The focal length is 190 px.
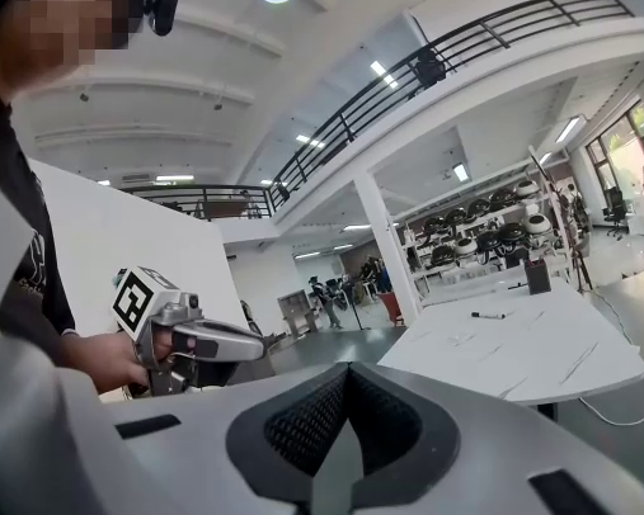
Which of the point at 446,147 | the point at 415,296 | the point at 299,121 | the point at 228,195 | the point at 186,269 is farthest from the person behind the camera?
the point at 299,121

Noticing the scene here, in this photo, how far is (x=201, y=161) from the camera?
576.5 centimetres

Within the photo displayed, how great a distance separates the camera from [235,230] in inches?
158.75

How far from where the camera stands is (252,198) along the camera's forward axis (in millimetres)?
4686

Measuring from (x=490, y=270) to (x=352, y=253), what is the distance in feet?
12.943

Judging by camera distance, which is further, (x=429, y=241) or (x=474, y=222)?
(x=429, y=241)

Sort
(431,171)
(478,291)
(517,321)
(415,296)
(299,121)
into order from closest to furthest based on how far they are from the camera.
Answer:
(517,321) < (478,291) < (415,296) < (431,171) < (299,121)

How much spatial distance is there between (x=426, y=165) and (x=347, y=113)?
6.146 feet

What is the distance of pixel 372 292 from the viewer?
564.7 cm

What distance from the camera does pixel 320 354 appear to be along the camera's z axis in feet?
10.169

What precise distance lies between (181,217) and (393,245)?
8.491 ft

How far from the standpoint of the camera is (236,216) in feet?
14.788

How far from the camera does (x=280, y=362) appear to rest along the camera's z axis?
346.6 centimetres

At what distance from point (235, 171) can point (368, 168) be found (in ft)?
16.530

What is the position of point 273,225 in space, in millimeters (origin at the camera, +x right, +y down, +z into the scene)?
(-1135, -760, 4518)

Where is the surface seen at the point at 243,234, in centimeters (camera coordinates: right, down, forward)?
(-170.1, -51.3, 410.2)

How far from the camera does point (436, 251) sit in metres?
2.329

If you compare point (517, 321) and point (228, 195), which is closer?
point (517, 321)

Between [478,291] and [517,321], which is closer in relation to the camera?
[517,321]

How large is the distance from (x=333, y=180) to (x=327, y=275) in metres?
3.409

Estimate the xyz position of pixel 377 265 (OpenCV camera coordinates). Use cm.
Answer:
(159.7, 22.7, 534.0)

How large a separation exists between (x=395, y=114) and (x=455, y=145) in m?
1.674

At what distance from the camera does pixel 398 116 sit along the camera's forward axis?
203.1cm
